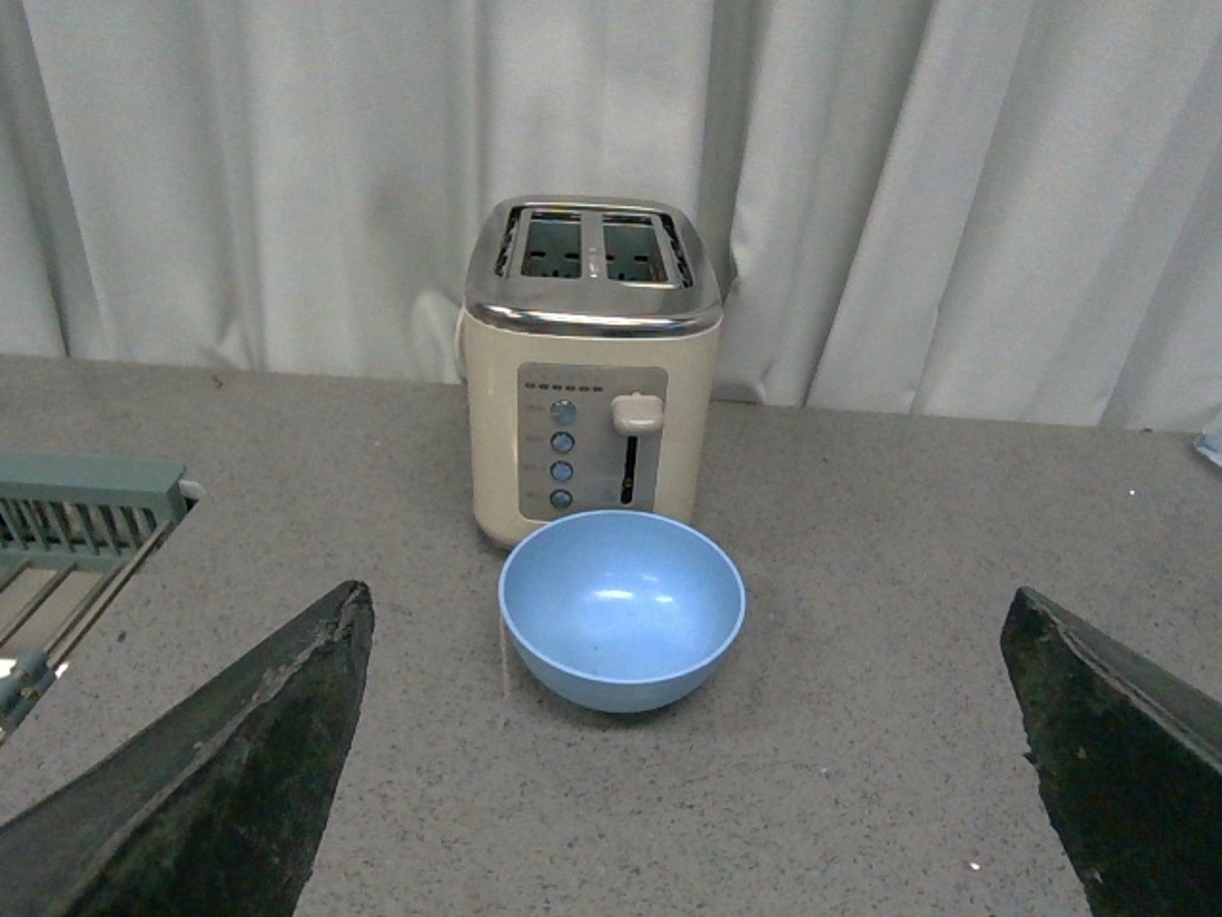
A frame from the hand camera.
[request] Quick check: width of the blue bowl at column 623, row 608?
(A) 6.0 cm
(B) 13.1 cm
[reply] (B) 13.1 cm
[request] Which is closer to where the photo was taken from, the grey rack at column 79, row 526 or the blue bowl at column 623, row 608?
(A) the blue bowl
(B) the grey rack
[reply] (A) the blue bowl
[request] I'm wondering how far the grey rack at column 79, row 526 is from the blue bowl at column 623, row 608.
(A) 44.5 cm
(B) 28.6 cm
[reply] (A) 44.5 cm
